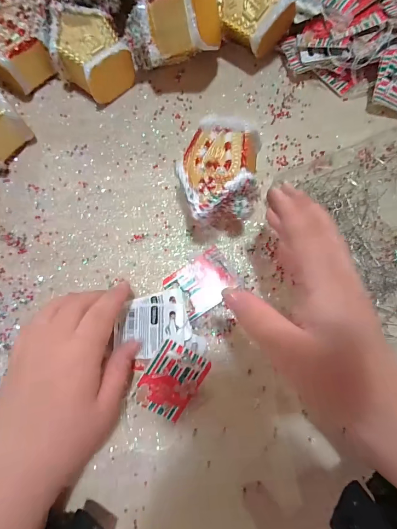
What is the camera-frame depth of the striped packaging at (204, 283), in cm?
26.9
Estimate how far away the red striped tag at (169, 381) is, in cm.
24.3
